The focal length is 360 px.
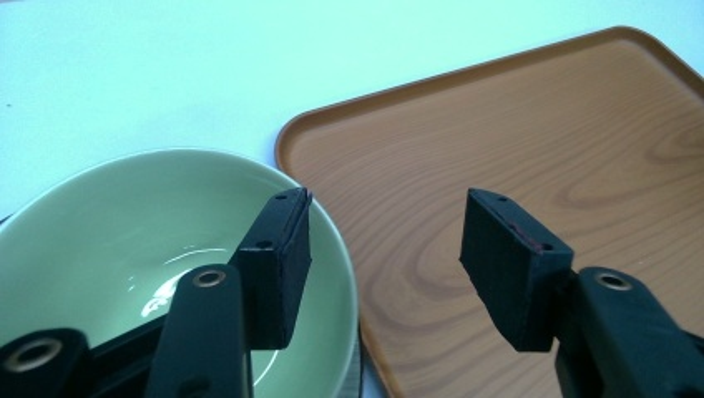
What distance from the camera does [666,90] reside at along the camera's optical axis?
320mm

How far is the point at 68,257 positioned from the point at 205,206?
5.3 centimetres

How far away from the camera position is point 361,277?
0.655ft

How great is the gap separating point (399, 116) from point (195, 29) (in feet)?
0.55

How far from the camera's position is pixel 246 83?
252 millimetres

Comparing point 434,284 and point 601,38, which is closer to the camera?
point 434,284

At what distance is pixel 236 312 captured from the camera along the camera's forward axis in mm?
61

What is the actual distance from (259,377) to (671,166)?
32.9cm

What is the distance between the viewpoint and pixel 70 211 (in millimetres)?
132

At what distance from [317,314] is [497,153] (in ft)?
0.59

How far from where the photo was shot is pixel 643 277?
227mm

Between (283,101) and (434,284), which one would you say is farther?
(283,101)

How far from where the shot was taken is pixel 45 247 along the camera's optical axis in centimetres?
12.9

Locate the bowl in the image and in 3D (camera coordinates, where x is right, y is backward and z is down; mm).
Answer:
(107, 224), at (-99, -145, 10)

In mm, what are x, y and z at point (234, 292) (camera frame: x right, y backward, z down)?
(-21, -65, 17)

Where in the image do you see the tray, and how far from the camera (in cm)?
(532, 141), 26.7 cm

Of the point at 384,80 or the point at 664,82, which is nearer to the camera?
the point at 384,80

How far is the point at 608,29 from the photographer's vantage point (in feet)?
1.11

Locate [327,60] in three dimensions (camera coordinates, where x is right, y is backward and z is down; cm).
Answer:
(-1.9, -27.6, -10.6)
